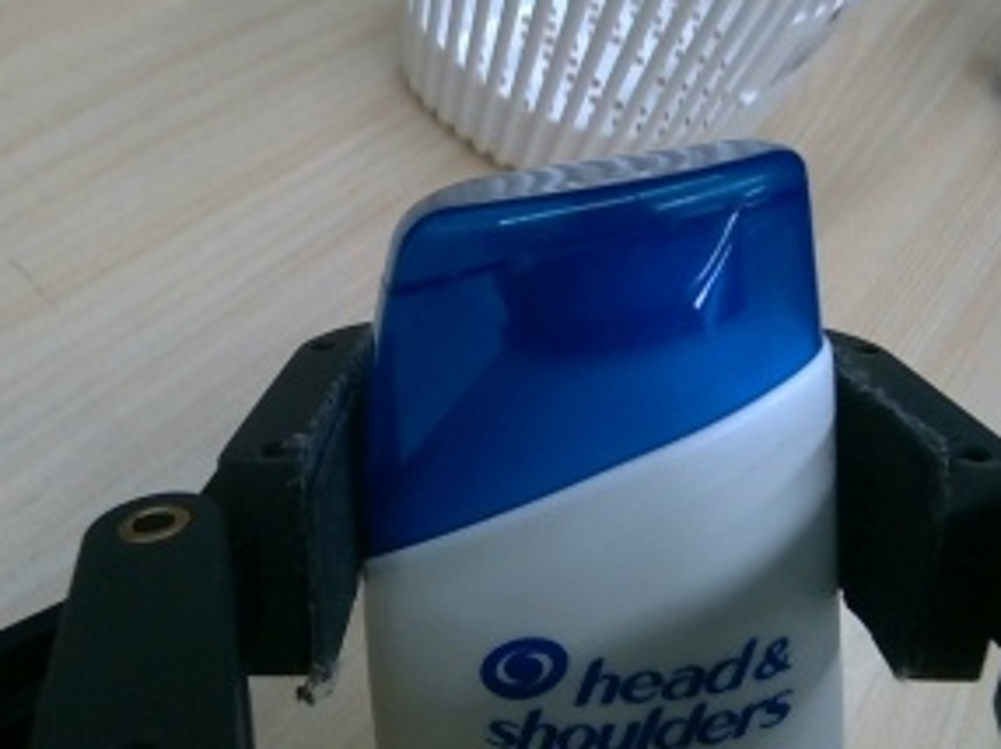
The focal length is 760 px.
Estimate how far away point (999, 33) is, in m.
0.352
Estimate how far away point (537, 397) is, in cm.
7.6
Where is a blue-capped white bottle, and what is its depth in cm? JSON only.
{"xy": [603, 547], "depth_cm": 7.6}
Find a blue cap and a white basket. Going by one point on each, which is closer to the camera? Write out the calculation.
Blue cap: at (596, 309), depth ≈ 7.4 cm
White basket: at (614, 26), depth ≈ 18.3 cm
Depths: 7.4 < 18.3
Answer: blue cap
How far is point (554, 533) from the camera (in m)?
0.076
